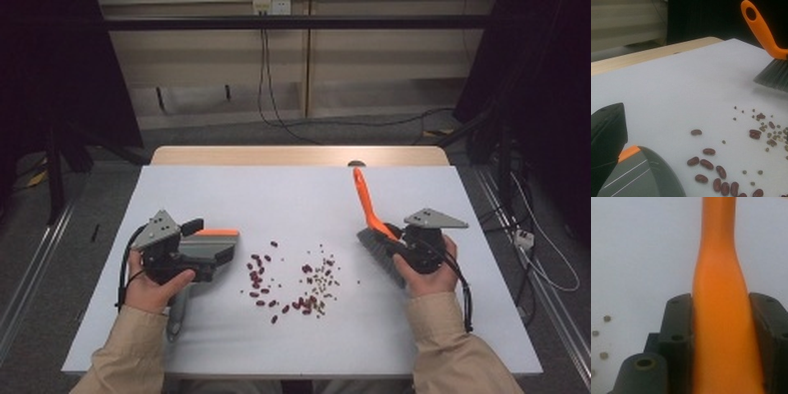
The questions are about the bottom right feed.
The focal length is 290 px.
Q1. From the camera's point of view, how much farther is point (782, 202) than point (703, 393), in centimeters?
A1. Approximately 24.8 cm.

Q2. From the camera's point of view, how much farther is point (638, 213) than point (629, 263), in centimeters?
A2. Approximately 6.2 cm.

Q3. How distant is point (638, 213) from point (782, 202), in centimeters?
A3. Approximately 16.3 cm.

